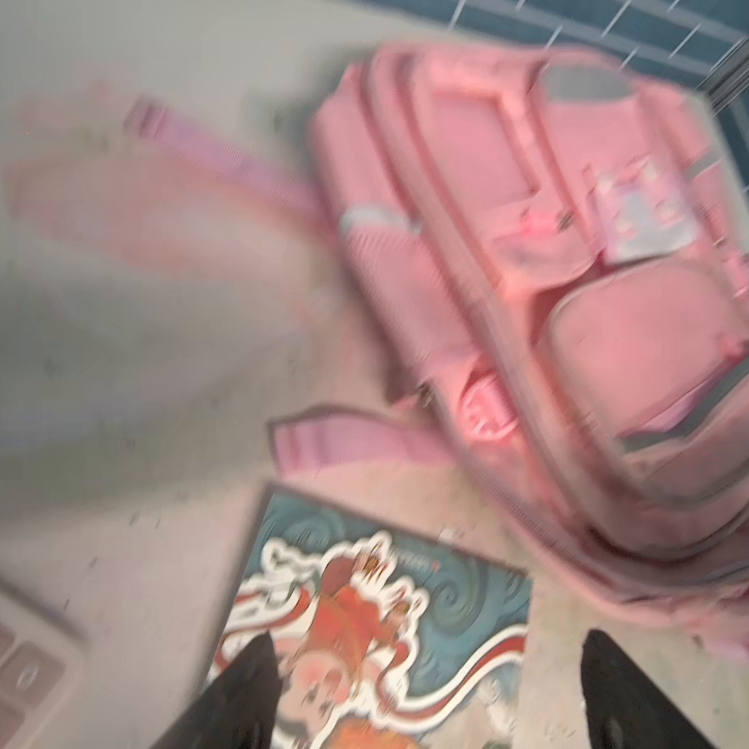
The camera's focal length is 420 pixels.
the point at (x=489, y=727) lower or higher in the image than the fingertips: Lower.
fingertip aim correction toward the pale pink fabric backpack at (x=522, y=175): Right: 6.6 cm, up: 8.6 cm.
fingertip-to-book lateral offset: Left: 1.9 cm.
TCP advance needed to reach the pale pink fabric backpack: 26.4 cm.
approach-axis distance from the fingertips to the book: 9.5 cm.
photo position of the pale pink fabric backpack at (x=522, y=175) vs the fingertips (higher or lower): Higher.
